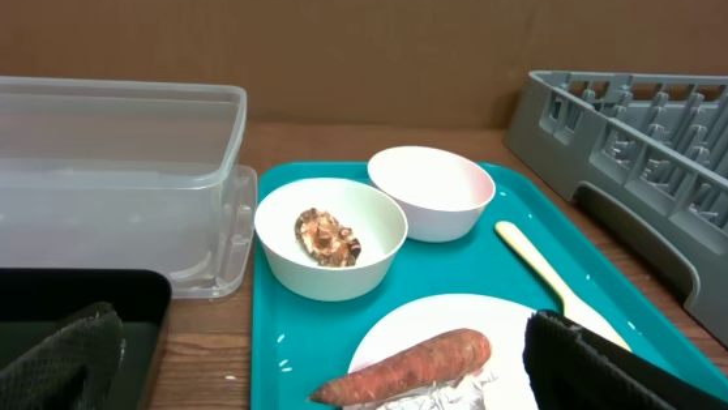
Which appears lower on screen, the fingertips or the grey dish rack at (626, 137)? The fingertips
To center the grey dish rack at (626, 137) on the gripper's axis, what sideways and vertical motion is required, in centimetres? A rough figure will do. Right by 29 cm / down by 7 cm
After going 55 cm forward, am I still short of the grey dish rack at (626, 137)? No
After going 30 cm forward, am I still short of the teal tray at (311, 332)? No
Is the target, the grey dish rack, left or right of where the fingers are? Right
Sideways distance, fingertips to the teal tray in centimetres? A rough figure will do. Left by 1 cm
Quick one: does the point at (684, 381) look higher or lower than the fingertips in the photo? Lower
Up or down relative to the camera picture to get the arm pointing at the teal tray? Down
